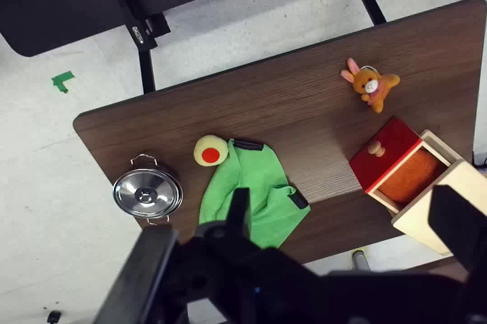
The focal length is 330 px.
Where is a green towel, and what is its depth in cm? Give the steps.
Pixel: (262, 177)
Endpoints: (212, 176), (308, 212)
Size in the image = √((308 − 212)² + (212 − 176)²) = 103 px
True size ≈ 19.8 cm
Depth = focal length × true size / size in the image = 330 × 19.8 / 103 = 63.4 cm
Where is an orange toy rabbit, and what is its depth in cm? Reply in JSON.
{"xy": [374, 86], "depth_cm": 48.5}
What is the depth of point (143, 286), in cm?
8.7
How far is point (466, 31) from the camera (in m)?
0.501
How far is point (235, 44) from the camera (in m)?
1.182
